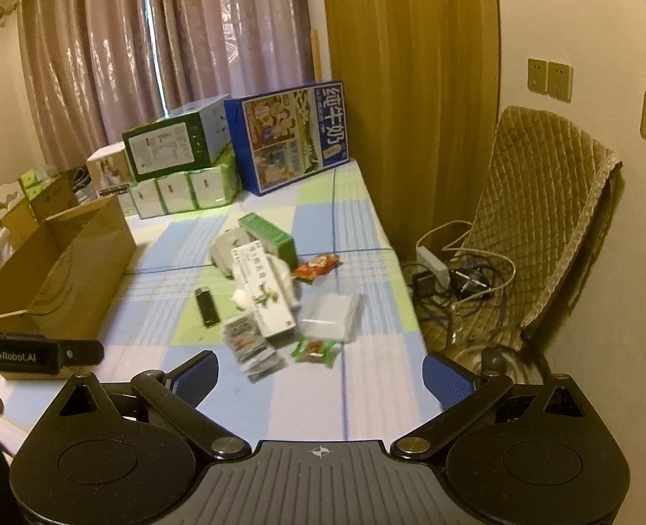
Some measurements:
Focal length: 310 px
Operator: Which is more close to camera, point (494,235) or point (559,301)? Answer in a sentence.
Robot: Pretty sure it's point (559,301).
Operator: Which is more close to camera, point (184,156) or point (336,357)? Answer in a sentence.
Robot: Pretty sure it's point (336,357).
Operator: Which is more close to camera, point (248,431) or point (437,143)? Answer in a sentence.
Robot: Pretty sure it's point (248,431).
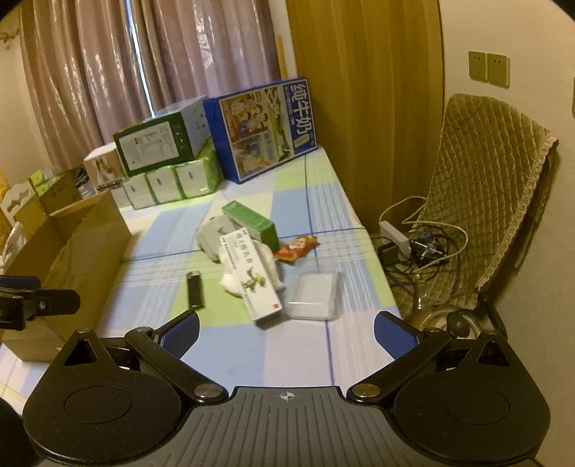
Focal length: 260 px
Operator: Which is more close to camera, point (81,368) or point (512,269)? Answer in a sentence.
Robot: Pretty sure it's point (81,368).
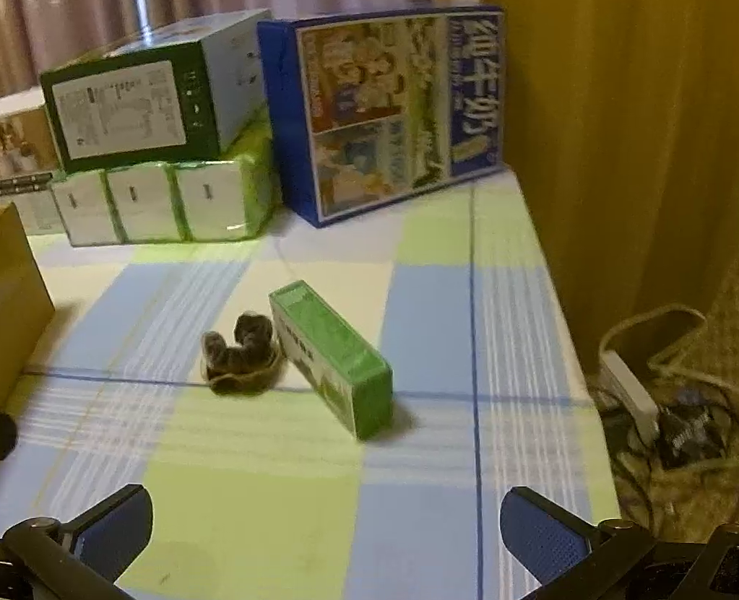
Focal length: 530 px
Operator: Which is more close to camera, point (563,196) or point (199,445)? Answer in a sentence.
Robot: Pretty sure it's point (199,445).
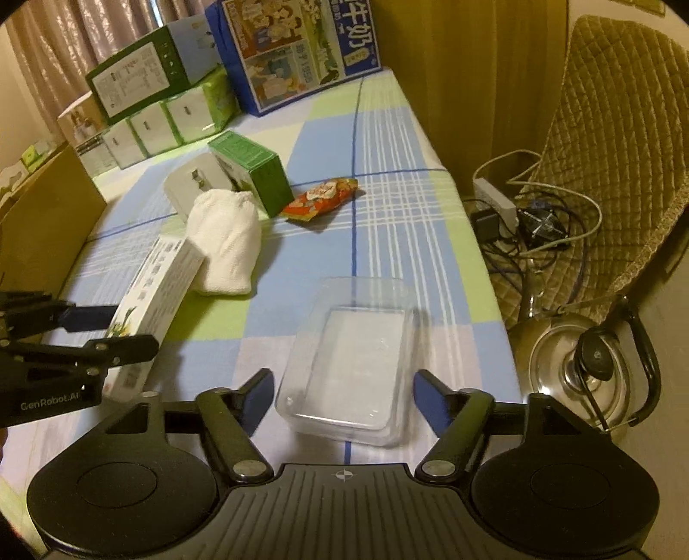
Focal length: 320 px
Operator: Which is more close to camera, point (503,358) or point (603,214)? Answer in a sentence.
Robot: Pretty sure it's point (503,358).
